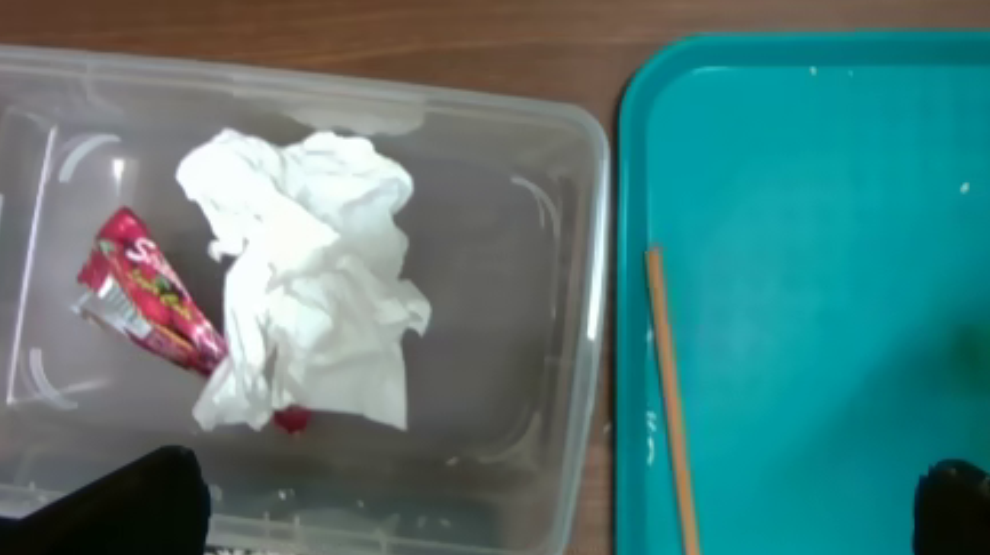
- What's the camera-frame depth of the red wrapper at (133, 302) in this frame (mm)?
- Around 354 mm.
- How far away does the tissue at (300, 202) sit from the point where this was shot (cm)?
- Around 35.1 cm.
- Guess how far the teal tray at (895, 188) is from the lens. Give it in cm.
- Around 38.5 cm.
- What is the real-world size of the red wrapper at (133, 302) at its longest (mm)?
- Around 72 mm.
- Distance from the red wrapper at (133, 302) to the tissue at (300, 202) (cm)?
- Around 9.5 cm.
